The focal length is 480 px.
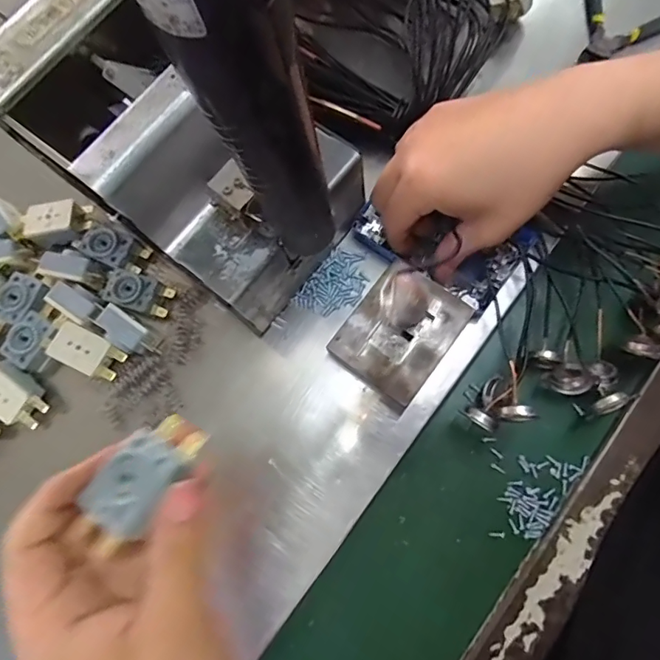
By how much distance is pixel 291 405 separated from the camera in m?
0.339

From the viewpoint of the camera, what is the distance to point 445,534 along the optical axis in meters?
0.329

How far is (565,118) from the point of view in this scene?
9.62 inches

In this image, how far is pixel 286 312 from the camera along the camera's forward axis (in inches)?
13.80

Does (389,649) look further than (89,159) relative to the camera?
Yes

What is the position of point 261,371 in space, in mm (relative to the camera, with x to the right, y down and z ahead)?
(-49, 30, 347)

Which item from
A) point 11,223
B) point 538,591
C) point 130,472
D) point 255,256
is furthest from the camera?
point 11,223

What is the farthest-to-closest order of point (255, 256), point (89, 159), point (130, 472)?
point (255, 256) > point (89, 159) > point (130, 472)

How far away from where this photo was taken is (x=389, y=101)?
349 millimetres

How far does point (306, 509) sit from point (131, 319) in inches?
6.92

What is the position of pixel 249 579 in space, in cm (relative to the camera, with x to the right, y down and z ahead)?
(-5.0, 15.7, 31.2)

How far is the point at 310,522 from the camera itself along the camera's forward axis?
32.0cm

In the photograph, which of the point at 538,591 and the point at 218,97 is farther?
the point at 538,591

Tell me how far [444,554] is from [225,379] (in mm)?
192

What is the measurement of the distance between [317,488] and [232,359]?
0.353 ft

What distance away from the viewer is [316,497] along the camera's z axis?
0.322 meters

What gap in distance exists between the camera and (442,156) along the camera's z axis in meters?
0.259

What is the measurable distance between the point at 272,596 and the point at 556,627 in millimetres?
179

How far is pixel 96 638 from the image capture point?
201 mm

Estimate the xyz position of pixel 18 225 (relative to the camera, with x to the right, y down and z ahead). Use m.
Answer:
(-0.237, -0.080, 0.370)

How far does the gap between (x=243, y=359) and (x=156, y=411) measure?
2.68 inches

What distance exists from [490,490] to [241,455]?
0.171m

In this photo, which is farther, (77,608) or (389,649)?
(389,649)
